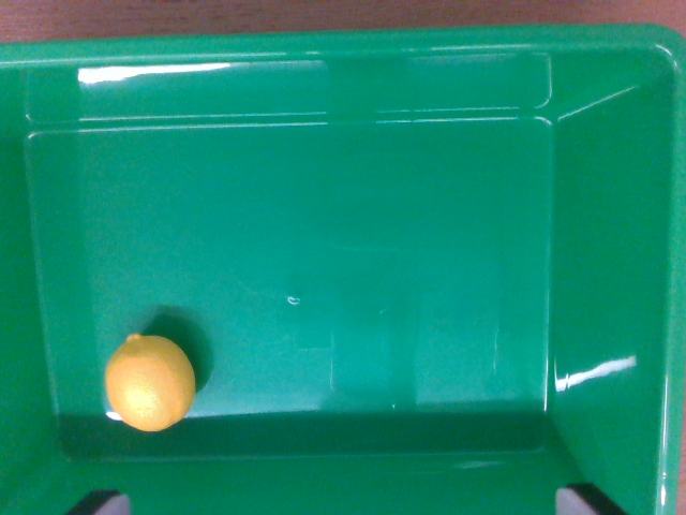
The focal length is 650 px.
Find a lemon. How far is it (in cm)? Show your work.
Pixel: (149, 384)
Opposite edges: (129, 425), (171, 342)
Size in pixels = sqrt((171 - 129)^2 + (425 - 342)^2) = 93 px
Real size ≈ 5.6 cm
Distance from the camera = focal length * real size / size in pixels = 650 * 5.6 / 93 = 39.1 cm
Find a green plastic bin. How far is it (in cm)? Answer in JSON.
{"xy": [600, 216], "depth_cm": 36.9}
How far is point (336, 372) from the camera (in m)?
0.455
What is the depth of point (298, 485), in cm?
44.0
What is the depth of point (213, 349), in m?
0.455
